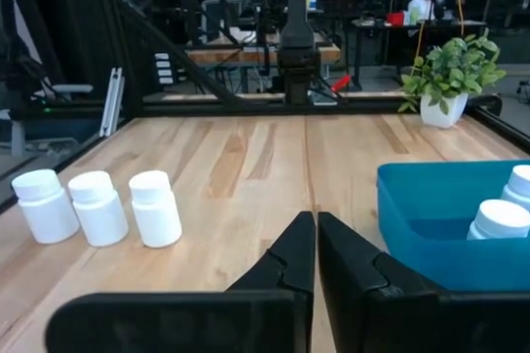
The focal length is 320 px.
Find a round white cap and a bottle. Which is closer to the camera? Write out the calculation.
Round white cap: pixel (503, 219), depth: about 24.4 cm
Bottle: pixel (40, 192), depth: about 31.2 cm
Depths: 24.4 < 31.2
Closer: round white cap
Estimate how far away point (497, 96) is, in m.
0.664
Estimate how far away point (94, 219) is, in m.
0.315
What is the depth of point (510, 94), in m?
3.653
